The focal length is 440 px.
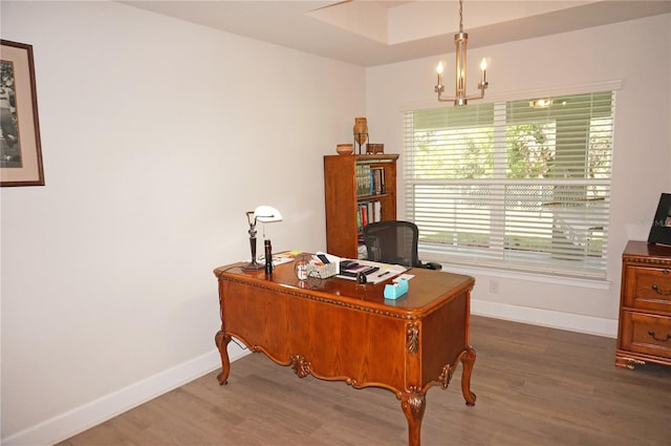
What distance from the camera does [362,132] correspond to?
14.5 ft

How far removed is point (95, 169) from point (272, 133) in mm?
1496

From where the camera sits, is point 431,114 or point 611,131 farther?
point 431,114

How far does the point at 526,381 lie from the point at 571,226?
1.55 metres

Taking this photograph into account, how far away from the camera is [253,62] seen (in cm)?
354

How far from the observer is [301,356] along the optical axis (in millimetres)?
2639

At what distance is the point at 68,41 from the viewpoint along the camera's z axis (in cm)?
248

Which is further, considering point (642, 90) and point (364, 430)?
point (642, 90)

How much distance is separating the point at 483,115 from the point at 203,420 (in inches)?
138

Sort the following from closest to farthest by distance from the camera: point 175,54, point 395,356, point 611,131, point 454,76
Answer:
1. point 395,356
2. point 175,54
3. point 611,131
4. point 454,76

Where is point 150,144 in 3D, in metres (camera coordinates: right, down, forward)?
(-1.22, -0.52, 2.90)

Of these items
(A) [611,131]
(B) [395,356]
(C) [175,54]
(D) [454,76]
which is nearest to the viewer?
(B) [395,356]

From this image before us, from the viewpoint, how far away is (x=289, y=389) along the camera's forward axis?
9.96 ft

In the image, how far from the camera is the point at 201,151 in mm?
3207

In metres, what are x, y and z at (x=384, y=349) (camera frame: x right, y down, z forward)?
(0.25, 0.64, 2.24)

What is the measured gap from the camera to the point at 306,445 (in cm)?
242

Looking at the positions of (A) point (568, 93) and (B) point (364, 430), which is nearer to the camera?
(B) point (364, 430)

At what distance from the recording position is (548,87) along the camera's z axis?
12.5 ft

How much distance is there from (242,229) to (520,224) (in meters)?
2.55

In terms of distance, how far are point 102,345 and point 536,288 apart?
3.57 metres

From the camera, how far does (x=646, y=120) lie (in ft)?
11.3

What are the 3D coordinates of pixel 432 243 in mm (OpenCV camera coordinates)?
(1035, 224, 4699)

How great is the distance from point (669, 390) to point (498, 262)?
171cm
